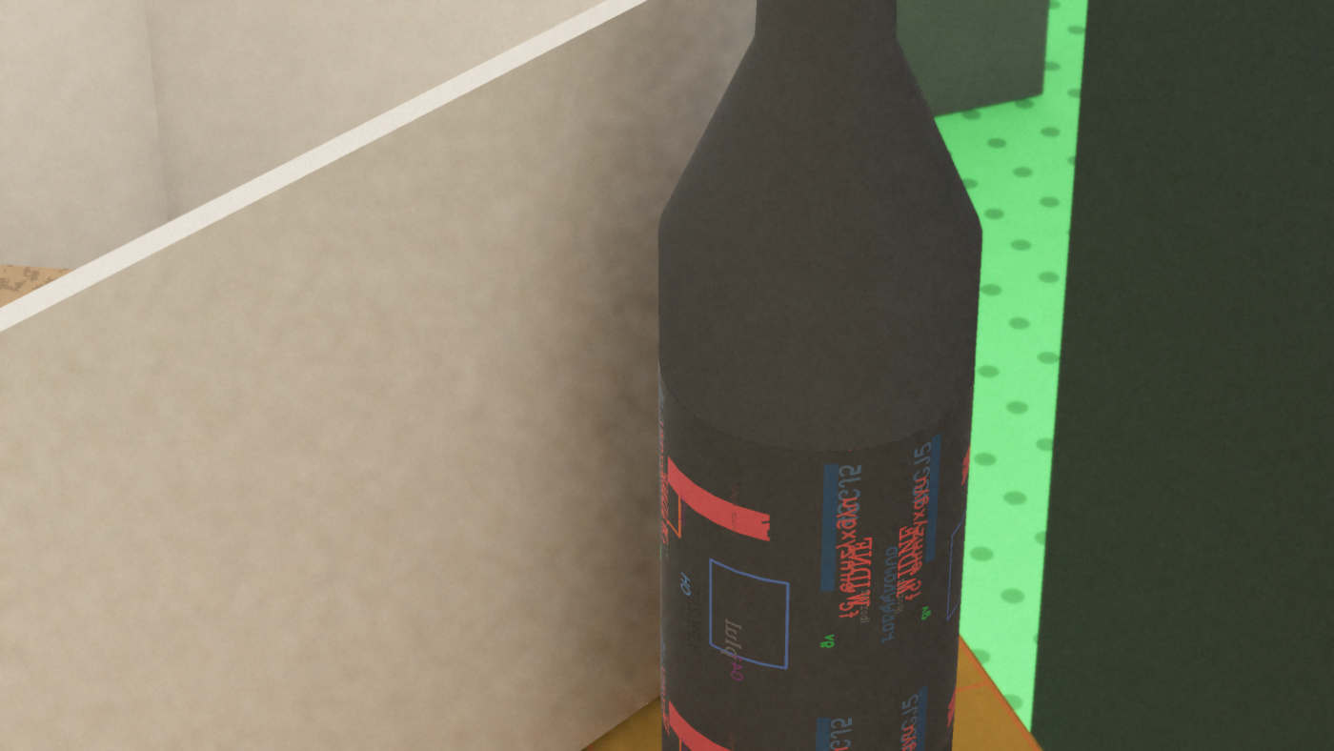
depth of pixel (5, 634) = 0.705 metres
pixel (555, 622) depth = 0.858 metres
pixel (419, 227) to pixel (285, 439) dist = 0.058 metres
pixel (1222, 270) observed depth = 1.336 metres
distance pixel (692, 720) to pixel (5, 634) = 0.191 metres
